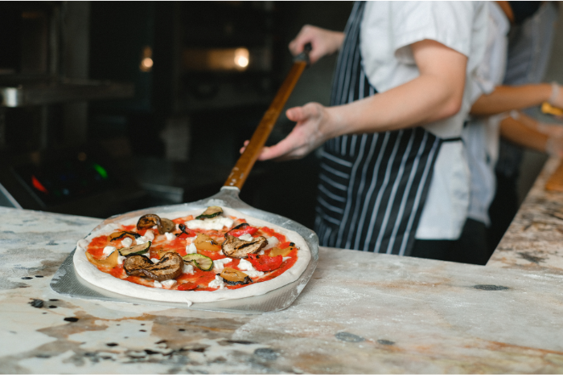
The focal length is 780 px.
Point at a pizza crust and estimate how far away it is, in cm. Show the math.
Location: (189, 295)
Edges: (76, 271), (308, 263)
Size in pixels = sqrt((308 - 76)**2 + (271 - 263)**2) = 232 px
Physical size ~ 29.6 cm
Distance = focal length * physical size / size in pixels = 780 * 29.6 / 232 = 99.5 cm
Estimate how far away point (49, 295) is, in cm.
98.3
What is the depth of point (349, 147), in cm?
161.3
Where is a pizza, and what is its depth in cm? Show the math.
Location: (192, 256)
Edges: (73, 258), (310, 254)
Size in pixels = sqrt((310 - 73)**2 + (258 - 254)**2) = 237 px
Physical size ~ 32.9 cm
Distance = focal length * physical size / size in pixels = 780 * 32.9 / 237 = 108.3 cm
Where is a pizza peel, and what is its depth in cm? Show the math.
Location: (222, 198)
Edges: (123, 302), (309, 51)
Size in pixels = sqrt((309 - 123)**2 + (302 - 51)**2) = 312 px
Physical size ~ 47.3 cm
Distance = focal length * physical size / size in pixels = 780 * 47.3 / 312 = 118.2 cm
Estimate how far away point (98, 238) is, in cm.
114.0
